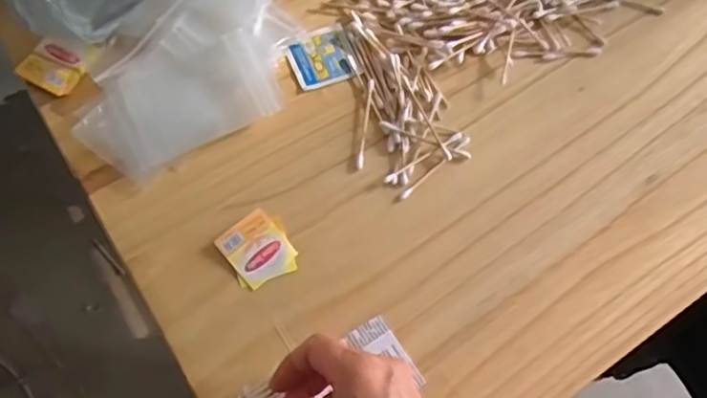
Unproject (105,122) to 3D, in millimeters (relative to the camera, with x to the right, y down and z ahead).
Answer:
(-171, -52, 437)

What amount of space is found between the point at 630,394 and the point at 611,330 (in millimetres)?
537

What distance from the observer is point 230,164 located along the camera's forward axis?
45.3cm

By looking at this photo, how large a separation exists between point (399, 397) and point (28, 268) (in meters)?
0.73

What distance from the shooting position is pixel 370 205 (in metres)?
0.45

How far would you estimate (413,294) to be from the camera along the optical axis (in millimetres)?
426

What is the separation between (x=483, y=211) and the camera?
0.45 m

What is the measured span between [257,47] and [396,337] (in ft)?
0.73

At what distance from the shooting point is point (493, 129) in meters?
0.47

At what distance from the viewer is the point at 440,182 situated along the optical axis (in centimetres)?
45.4

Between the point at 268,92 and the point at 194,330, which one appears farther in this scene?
the point at 268,92

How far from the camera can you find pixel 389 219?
0.44 m

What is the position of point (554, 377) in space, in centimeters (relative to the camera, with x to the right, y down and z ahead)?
(12.9, 11.4, 40.7)

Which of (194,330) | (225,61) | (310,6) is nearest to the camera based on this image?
(194,330)

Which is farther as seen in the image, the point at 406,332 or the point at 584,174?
the point at 584,174

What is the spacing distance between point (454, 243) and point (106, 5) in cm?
29.1

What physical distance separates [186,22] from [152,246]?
0.541 ft

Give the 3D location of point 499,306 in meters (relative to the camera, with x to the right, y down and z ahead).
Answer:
(0.097, 0.072, 0.423)

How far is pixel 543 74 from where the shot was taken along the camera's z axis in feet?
1.59

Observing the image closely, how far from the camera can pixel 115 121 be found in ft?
1.44

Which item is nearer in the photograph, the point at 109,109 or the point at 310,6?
the point at 109,109

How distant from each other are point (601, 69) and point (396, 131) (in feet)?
0.56

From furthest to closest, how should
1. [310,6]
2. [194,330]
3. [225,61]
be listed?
[310,6]
[225,61]
[194,330]
